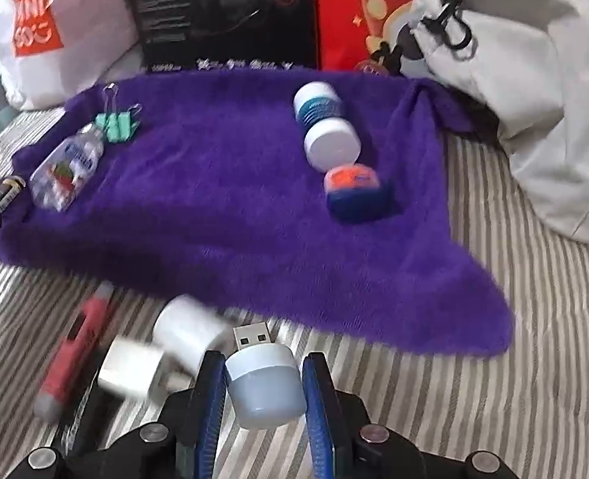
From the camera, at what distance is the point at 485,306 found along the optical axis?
16.4 cm

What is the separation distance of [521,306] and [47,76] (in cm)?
51.3

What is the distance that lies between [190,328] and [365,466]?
108mm

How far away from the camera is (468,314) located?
161 millimetres

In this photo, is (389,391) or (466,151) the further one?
(466,151)

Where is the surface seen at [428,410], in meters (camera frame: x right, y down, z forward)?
(0.064, 0.078, 0.151)

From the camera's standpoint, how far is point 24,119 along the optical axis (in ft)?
1.318

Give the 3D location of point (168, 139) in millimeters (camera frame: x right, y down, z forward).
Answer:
(-107, -88, 298)

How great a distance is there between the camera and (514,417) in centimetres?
14.3

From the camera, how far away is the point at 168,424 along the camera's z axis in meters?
0.075

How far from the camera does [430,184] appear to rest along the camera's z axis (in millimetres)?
205

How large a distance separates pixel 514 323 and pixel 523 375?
0.104 ft

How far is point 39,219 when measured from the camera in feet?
0.807

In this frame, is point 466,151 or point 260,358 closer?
point 260,358

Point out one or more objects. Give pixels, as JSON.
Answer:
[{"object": "pale Nike backpack", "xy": [586, 100]}]

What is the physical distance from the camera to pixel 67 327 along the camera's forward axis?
189mm

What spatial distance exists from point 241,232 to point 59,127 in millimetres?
226

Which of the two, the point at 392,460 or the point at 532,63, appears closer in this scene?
the point at 392,460
